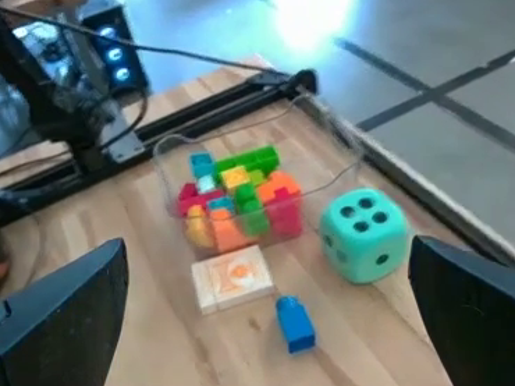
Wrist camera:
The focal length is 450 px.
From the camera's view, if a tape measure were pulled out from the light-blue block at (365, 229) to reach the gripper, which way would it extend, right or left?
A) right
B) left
B
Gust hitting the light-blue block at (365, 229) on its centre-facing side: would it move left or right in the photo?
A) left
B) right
B
